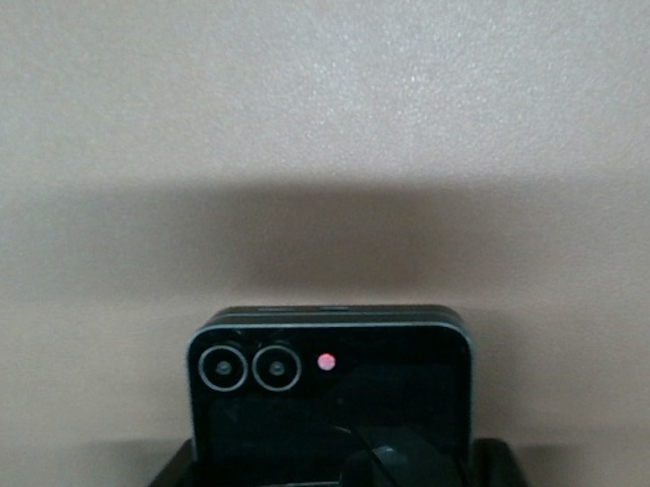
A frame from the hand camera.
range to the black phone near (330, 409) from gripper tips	47 mm
